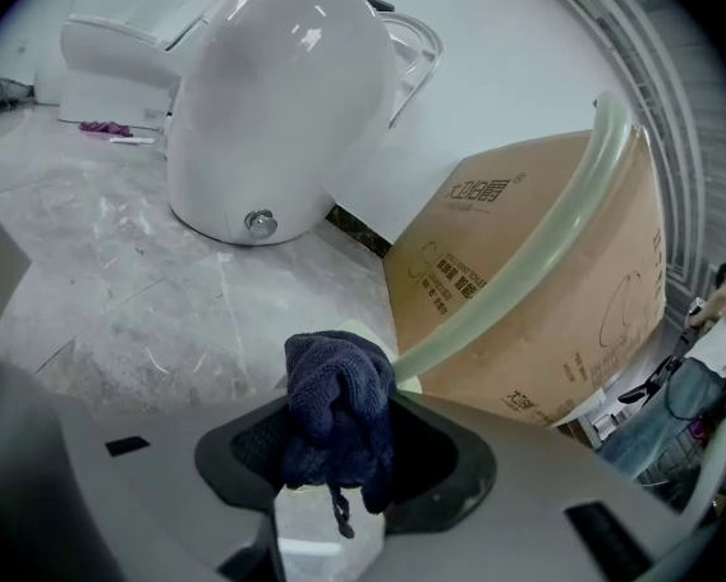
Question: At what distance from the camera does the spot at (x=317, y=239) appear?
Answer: 61.9 cm.

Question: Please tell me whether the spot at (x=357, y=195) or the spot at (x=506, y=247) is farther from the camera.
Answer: The spot at (x=357, y=195).

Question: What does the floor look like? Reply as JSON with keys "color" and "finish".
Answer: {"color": "grey", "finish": "glossy, marble-like"}

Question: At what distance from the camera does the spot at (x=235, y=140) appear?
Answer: 18.7 cm.

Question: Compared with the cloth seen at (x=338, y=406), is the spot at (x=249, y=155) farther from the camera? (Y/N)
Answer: Y.

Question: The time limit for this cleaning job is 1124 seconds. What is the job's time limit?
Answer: 1124 seconds

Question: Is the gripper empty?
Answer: No, the gripper is holding something.

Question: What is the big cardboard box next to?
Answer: The cardboard box is next to a white wall.

